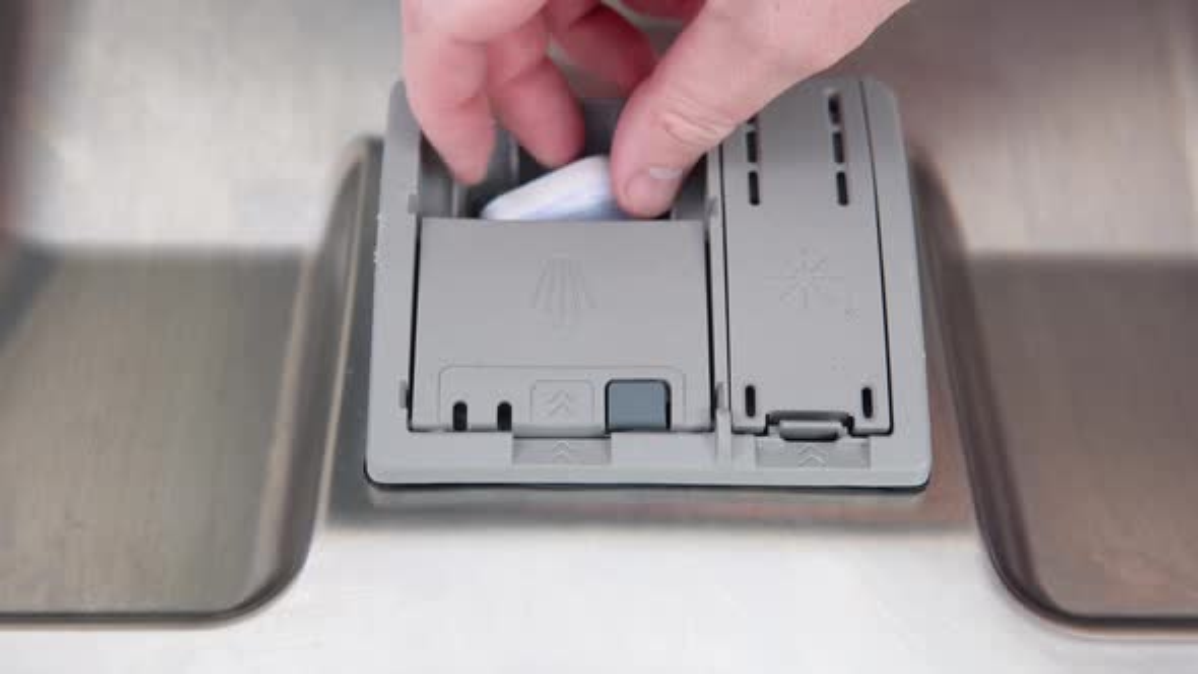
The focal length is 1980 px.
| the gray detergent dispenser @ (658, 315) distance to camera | 54 cm |
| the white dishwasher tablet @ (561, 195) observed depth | 56 cm |
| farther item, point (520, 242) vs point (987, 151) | Point (987, 151) |
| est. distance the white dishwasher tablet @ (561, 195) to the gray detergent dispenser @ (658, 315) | 5 cm |
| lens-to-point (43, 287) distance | 61 cm |
